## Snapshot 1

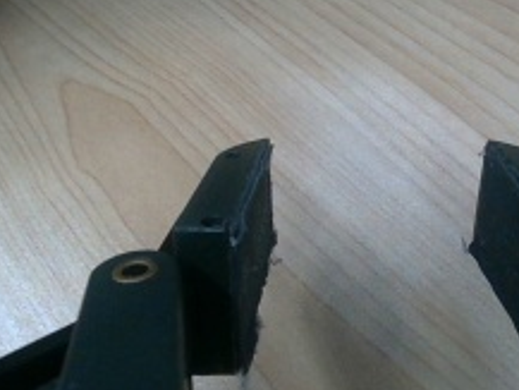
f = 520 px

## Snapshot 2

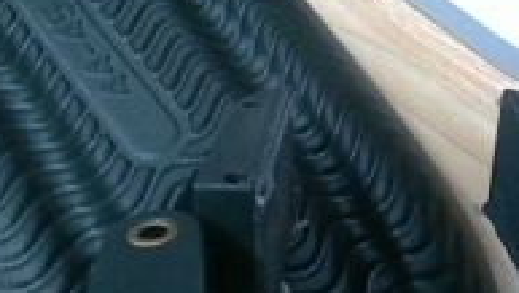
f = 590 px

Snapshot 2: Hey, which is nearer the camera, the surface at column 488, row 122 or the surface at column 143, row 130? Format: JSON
{"answer": "surface at column 143, row 130"}
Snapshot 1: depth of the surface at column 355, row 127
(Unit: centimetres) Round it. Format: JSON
{"answer_cm": 15}
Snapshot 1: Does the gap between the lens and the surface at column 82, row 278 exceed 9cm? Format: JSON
{"answer": true}
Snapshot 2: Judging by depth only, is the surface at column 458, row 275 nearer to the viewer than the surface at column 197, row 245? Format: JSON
{"answer": false}
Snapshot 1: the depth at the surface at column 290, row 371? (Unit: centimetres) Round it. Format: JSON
{"answer_cm": 12}
